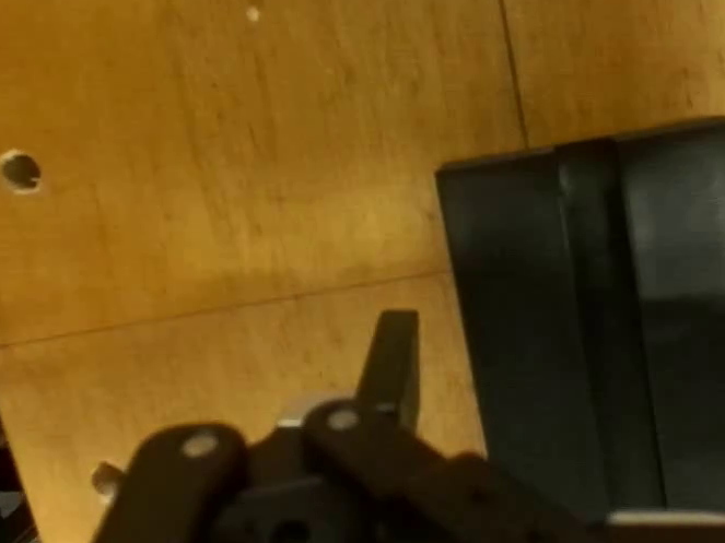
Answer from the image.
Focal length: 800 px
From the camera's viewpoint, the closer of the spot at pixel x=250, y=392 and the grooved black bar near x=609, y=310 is the grooved black bar near x=609, y=310.
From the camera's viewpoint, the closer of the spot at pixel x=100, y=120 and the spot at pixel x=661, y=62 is the spot at pixel x=661, y=62.
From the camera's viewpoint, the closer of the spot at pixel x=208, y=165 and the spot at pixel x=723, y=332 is the spot at pixel x=723, y=332.
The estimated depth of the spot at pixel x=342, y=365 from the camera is 199 millimetres.
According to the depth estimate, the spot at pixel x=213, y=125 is 189 millimetres from the camera.
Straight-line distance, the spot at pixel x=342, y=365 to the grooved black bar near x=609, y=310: 68 millimetres.
